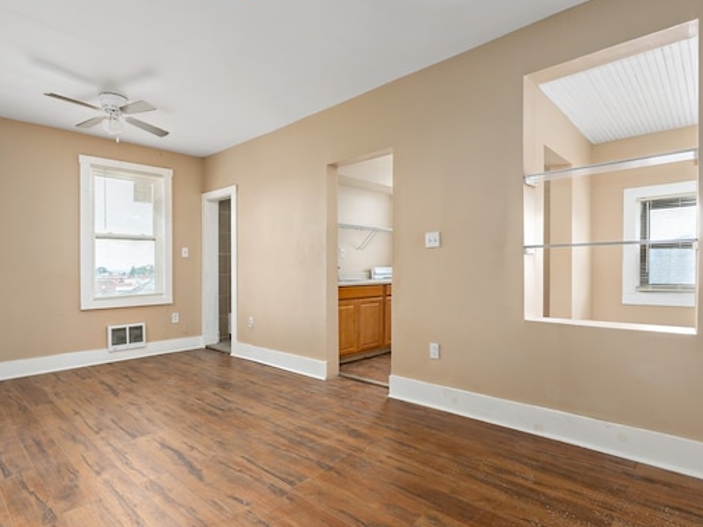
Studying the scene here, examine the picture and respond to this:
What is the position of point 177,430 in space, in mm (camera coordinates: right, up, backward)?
(-1226, -1177, -2696)

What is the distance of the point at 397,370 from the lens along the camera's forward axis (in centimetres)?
338

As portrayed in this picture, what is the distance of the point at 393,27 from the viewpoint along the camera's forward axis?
8.73 ft

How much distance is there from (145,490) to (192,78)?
3.03 meters

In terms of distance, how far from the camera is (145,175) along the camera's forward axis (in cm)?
506

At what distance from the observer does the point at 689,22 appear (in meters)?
2.16

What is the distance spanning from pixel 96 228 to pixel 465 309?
4.35m

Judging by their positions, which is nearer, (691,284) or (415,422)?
(415,422)

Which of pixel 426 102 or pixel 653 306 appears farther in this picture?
pixel 653 306

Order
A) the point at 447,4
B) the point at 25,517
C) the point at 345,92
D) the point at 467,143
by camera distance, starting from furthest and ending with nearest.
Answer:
1. the point at 345,92
2. the point at 467,143
3. the point at 447,4
4. the point at 25,517

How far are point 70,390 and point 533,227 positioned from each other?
4296 millimetres

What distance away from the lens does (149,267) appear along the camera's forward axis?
5.10 meters

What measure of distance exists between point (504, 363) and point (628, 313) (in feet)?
8.66

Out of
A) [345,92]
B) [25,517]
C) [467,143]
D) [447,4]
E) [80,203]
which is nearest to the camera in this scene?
[25,517]

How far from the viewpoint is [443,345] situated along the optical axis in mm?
3091

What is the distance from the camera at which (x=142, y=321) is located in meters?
4.97

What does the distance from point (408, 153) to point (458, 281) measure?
117cm

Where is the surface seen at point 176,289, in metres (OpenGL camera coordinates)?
(-2.42, -0.37, -5.31)

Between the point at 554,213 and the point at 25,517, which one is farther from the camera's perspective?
the point at 554,213

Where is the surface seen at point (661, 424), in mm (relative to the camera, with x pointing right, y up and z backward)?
(1740, -908, -2206)

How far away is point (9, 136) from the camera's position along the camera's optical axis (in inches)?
160

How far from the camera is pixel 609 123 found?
4.29 m

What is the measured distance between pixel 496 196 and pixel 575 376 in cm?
130
